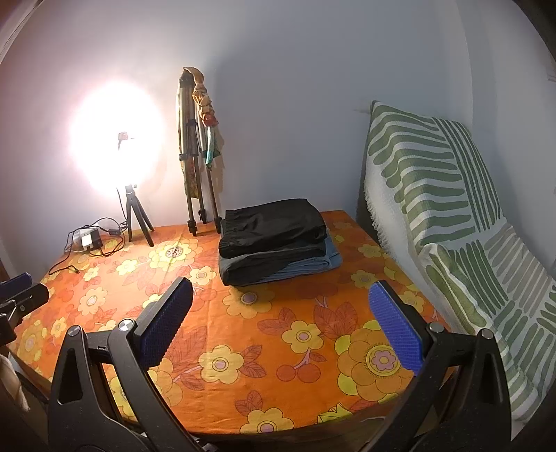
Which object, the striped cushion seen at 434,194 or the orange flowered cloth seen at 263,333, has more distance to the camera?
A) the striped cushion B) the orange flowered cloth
A
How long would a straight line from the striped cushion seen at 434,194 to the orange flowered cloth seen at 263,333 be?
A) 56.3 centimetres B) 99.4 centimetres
A
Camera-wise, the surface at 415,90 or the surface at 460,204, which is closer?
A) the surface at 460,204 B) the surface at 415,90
A
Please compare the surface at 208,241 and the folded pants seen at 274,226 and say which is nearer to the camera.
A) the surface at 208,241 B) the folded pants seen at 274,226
B
